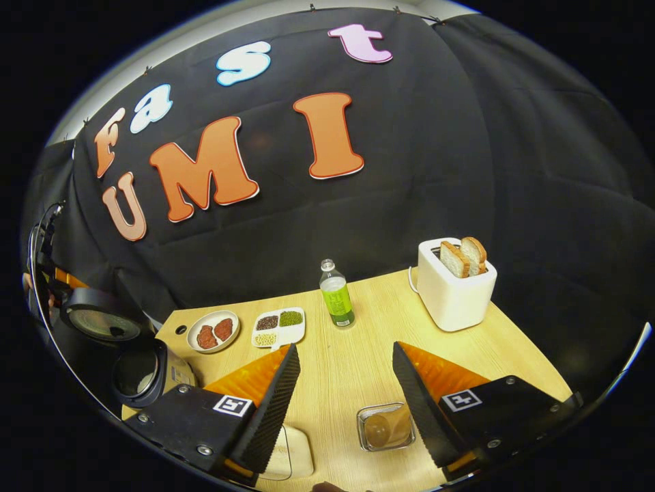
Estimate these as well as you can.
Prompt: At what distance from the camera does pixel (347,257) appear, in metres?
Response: 0.734 m

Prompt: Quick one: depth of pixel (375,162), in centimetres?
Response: 59.8 cm

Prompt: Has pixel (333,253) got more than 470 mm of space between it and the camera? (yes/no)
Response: yes

